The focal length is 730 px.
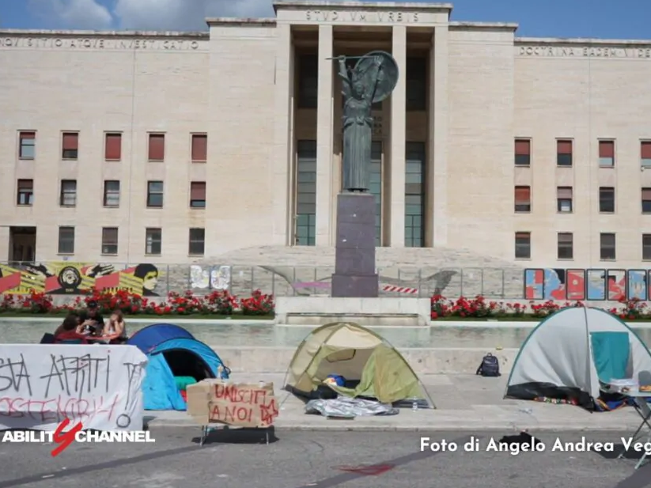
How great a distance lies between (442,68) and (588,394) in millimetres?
36365

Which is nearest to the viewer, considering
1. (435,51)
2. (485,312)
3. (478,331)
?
(478,331)

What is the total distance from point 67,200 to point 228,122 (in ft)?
39.7

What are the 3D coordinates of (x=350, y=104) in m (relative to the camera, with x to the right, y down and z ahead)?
(0.91, -5.02, 26.15)

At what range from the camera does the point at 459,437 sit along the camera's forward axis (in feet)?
35.6

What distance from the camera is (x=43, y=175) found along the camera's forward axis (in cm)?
4916

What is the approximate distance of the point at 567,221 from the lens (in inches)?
1910

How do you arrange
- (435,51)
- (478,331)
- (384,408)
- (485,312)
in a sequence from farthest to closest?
1. (435,51)
2. (485,312)
3. (478,331)
4. (384,408)

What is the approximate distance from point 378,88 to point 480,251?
22.9m

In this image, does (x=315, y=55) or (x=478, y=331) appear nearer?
(x=478, y=331)

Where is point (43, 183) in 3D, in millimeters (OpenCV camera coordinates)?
(-18682, -3995, 49187)

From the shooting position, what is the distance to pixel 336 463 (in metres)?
9.14

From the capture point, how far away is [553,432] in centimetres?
1129

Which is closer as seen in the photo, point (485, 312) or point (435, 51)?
point (485, 312)

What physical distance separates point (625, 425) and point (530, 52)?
41.3 meters

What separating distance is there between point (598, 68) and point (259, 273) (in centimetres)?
2765

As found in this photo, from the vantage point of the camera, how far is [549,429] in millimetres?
11350

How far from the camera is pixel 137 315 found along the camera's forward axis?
3238 centimetres

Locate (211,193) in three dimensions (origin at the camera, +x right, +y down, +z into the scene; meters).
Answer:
(-7.39, -3.29, 47.70)

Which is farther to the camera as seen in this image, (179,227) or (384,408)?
(179,227)

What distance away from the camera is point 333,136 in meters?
49.3

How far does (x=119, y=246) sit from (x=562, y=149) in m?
30.3

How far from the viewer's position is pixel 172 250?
48.8 meters
